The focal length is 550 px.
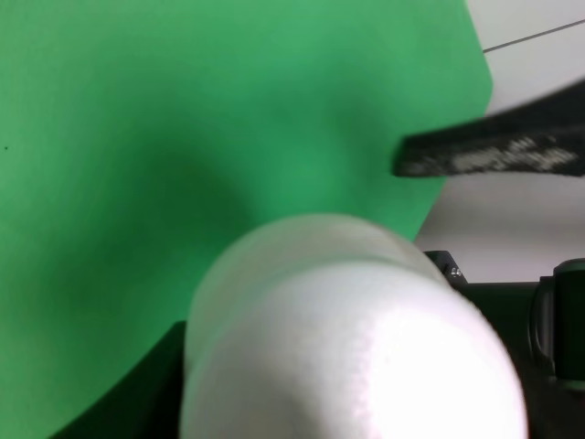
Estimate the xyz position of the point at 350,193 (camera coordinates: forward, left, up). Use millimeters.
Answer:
(410, -44, 17)

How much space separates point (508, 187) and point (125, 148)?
467 mm

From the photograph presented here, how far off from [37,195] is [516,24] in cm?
49.2

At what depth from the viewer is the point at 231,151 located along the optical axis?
1.099ft

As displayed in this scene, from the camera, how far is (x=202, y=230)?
1.039 ft

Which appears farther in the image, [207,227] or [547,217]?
[547,217]

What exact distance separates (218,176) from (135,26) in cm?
9.1

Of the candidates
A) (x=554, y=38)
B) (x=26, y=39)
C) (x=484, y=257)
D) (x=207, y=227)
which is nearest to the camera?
(x=26, y=39)

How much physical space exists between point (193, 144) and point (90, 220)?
0.075 metres

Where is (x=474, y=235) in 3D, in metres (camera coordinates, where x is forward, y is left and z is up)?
(0.677, -0.222, -0.023)

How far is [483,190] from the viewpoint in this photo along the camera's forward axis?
2.077ft

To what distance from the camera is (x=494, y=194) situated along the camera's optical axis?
63.2 cm

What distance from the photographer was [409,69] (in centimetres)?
47.0

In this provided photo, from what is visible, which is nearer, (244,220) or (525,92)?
(244,220)

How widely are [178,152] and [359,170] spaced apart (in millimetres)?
157

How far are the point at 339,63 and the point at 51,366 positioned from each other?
0.277m

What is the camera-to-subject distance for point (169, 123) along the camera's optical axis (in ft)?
1.005

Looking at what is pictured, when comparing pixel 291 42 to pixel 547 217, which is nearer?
pixel 291 42

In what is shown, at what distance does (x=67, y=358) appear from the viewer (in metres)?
0.262

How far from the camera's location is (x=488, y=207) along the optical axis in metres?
0.644

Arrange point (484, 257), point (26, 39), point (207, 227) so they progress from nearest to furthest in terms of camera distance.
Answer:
1. point (26, 39)
2. point (207, 227)
3. point (484, 257)

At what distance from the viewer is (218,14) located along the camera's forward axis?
1.096 feet

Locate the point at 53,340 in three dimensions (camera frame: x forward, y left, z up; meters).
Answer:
(0.258, 0.109, -0.057)
